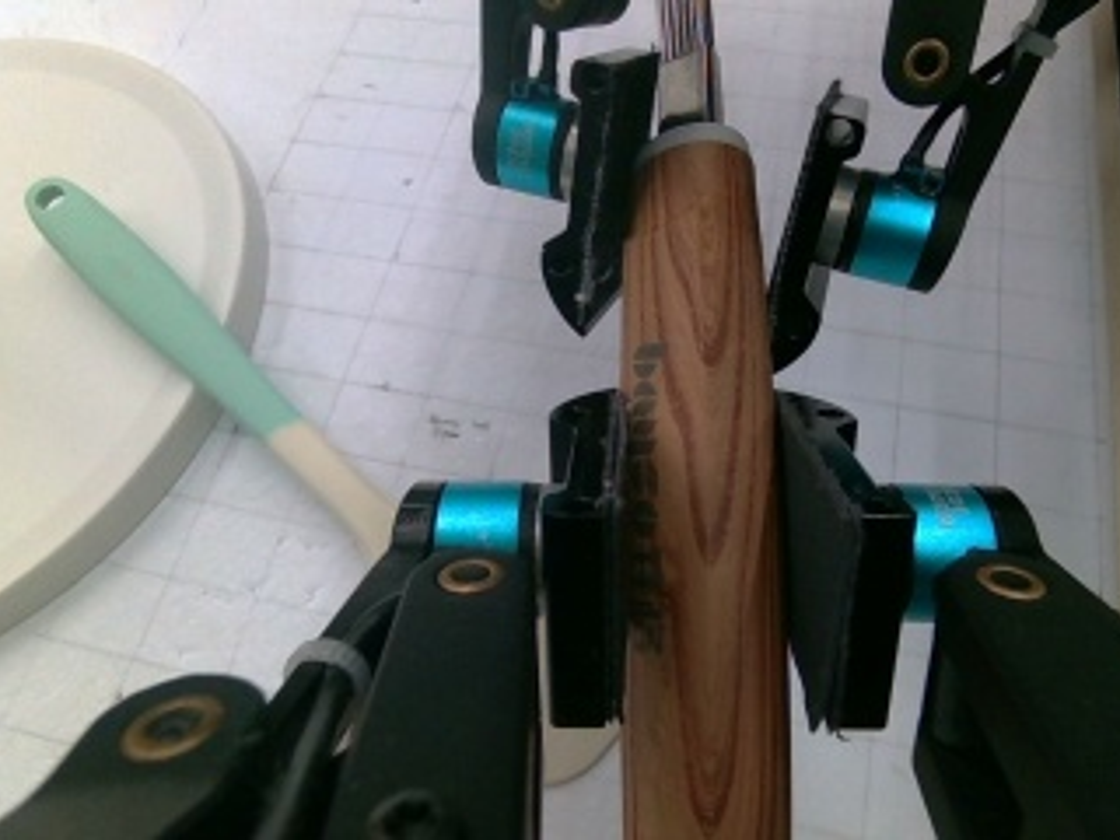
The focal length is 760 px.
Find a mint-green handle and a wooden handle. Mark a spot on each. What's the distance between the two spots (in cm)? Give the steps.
Mint-green handle: pixel (106, 253), depth ≈ 19.3 cm
Wooden handle: pixel (708, 659), depth ≈ 7.3 cm
Gap in the image plane ≈ 15.5 cm
Depth gap = 19.3 - 7.3 = 12.0 cm
Straight-line distance = √(gap in the image plane² + depth gap²) = √(15.5² + 12.0²) = 19.6 cm
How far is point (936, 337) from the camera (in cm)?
19.7
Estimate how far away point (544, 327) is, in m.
0.205
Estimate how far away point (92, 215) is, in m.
0.198
